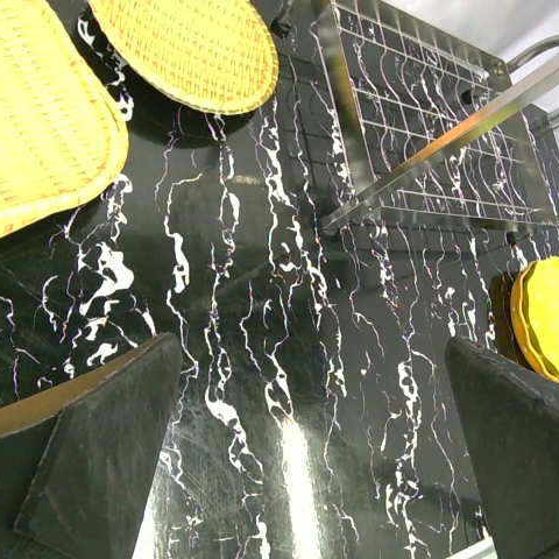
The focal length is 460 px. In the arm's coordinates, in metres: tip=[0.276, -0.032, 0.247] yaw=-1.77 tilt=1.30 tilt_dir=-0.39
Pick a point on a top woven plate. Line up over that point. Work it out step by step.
Top woven plate: pixel (205, 51)
Spot straight below the gripper: (132, 407)
Offset right in the picture ≈ 0.008 m
Offset up in the picture ≈ 0.334 m
Picture right, in the arm's axes = (cos(yaw), sin(yaw)) = (cos(-1.77), sin(-1.77)) = (-0.198, -0.980)
Picture up, in the arm's axes = (-sin(yaw), cos(yaw)) = (0.980, -0.198)
Move = offset right · picture right + offset up · picture up = 0.008 · (-0.198, -0.980) + 0.334 · (0.980, -0.198) = (0.326, -0.074) m
New position = tip + move = (0.276, -0.032) + (0.326, -0.074) = (0.602, -0.106) m
Distance to move = √(0.326² + (-0.074)²) = 0.334 m
Lined up already (within 0.02 m)? 0.334 ≥ 0.02, so no
